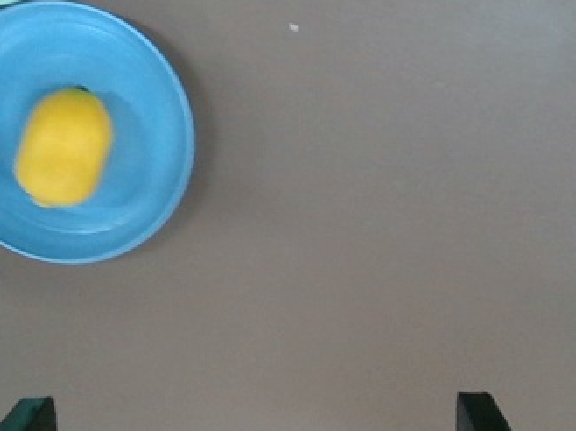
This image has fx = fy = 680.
- the lemon max extent (mm): 85
- the lemon grip opening (mm): 57
- lens-to-lemon distance (mm): 461
- the lemon seen at (70, 130) to the blue plate seen at (27, 51) dist (mm): 84
